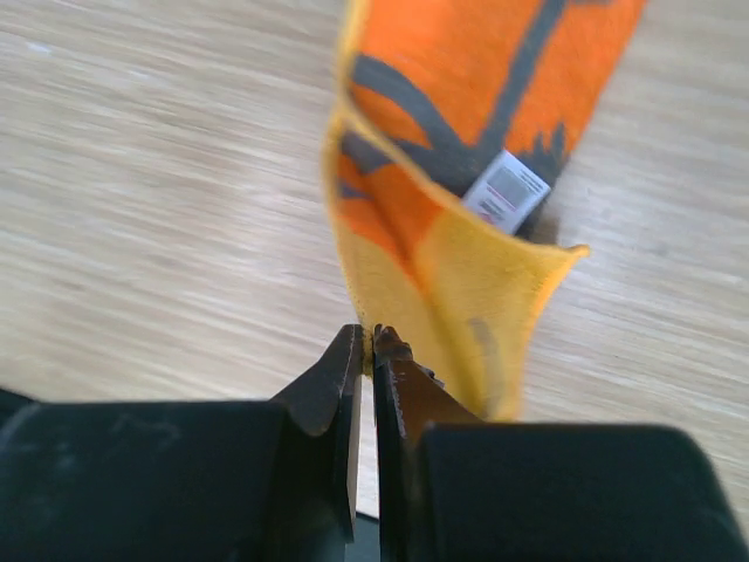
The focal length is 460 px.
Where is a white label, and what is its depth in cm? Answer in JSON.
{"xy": [506, 193], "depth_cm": 23.8}
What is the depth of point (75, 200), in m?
0.30
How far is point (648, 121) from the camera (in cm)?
22.5
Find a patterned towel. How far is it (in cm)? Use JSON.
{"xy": [451, 82], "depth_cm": 22.8}
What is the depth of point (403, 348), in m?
0.12
